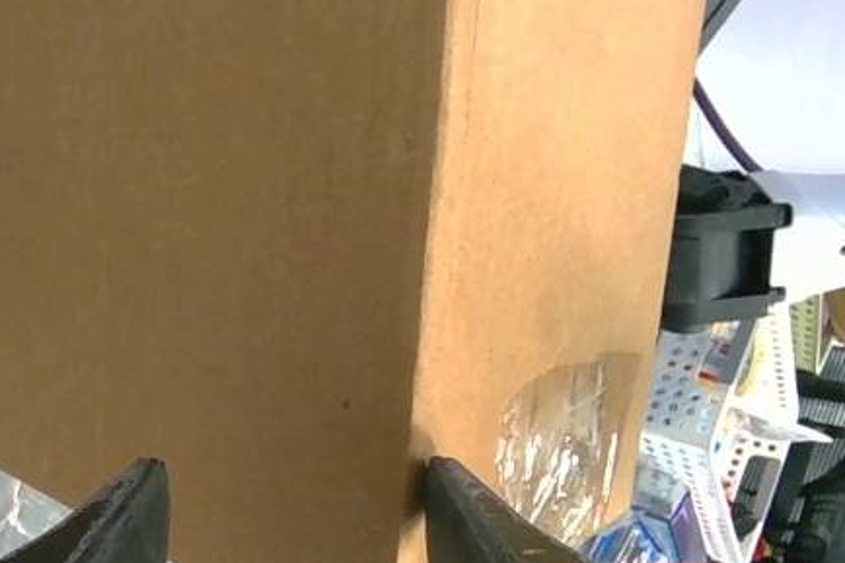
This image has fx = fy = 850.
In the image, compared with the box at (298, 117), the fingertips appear lower.
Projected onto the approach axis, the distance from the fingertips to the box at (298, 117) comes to 1.8 in.
